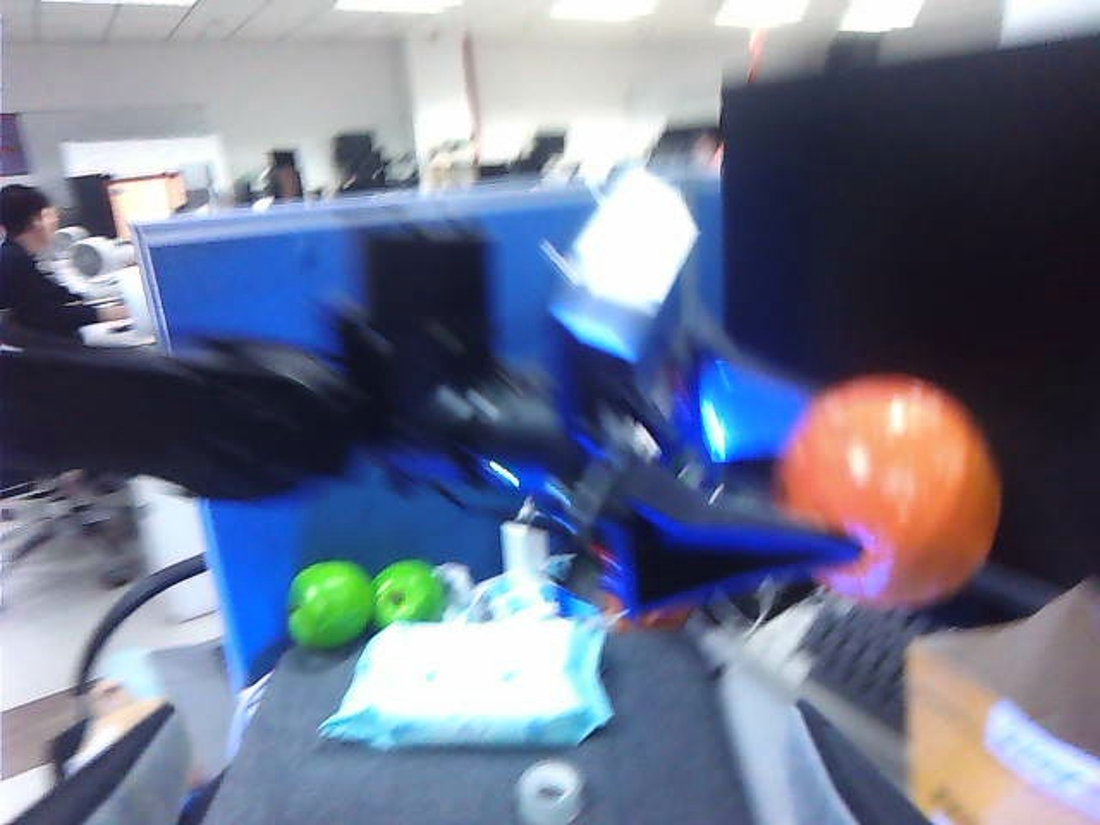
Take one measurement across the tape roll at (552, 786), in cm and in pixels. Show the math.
Real span ≈ 4.8 cm
Opposite edges: (518, 793), (581, 793)
Span in pixels = 581 - 518 = 63 px
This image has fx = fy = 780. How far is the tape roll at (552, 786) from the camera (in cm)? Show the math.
Depth = focal length * real span / span in pixels = 780 * 4.8 / 63 = 59.4 cm
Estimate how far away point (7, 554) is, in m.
2.664
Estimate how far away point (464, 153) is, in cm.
477.7
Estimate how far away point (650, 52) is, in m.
4.668
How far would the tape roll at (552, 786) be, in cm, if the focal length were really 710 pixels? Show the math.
Depth = focal length * real span / span in pixels = 710 * 4.8 / 63 = 54.1 cm
